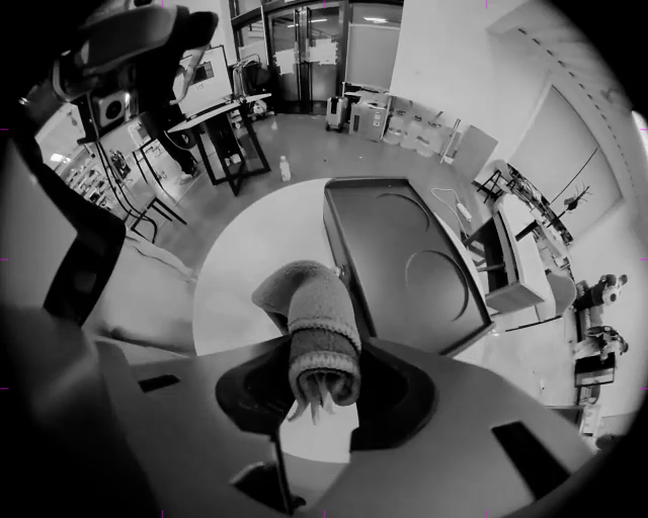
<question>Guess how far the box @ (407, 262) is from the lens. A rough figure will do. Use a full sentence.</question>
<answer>By my estimate, the box @ (407, 262) is 15 centimetres from the camera.</answer>
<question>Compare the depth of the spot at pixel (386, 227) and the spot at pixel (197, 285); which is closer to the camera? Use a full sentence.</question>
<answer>Comparing the spot at pixel (386, 227) with the spot at pixel (197, 285), the nearer to the camera is the spot at pixel (386, 227).</answer>
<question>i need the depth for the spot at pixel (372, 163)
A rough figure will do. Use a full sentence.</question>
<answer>The range from the camera to the spot at pixel (372, 163) is 157 centimetres.</answer>
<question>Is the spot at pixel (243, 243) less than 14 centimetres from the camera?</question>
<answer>no</answer>
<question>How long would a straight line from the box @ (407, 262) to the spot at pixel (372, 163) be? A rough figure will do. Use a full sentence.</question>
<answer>The actual distance between the box @ (407, 262) and the spot at pixel (372, 163) is close to 188 centimetres.</answer>
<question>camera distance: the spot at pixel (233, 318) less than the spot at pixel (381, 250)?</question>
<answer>no</answer>
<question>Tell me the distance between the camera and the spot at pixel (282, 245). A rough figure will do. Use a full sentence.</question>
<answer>The camera's distance to the spot at pixel (282, 245) comes out to 25 centimetres.</answer>
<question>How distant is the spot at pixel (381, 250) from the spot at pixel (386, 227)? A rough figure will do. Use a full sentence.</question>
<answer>Going straight from the spot at pixel (386, 227) to the spot at pixel (381, 250) covers 4 centimetres.</answer>
